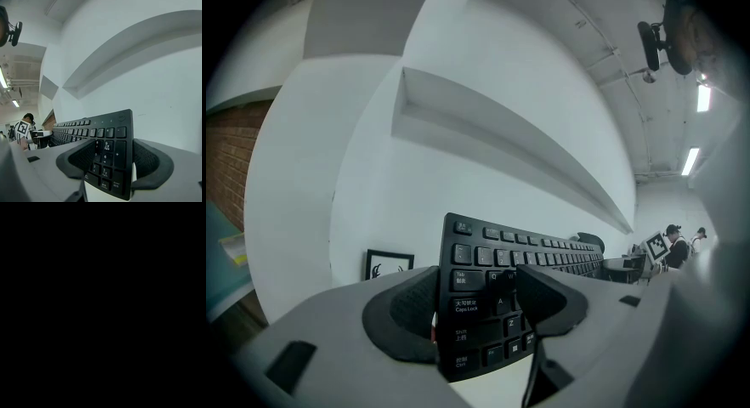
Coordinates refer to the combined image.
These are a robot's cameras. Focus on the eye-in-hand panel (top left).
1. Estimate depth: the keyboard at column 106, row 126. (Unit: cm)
Depth: 11.0 cm.
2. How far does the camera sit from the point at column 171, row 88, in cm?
Maybe 25.1 cm.
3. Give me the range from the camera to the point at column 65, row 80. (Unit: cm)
62.6 cm, roughly.
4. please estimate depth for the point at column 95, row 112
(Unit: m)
About 0.618 m from the camera.
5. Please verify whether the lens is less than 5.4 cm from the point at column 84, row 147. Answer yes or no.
No
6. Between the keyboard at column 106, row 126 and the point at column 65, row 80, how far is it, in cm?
I'd say 66.5 cm.
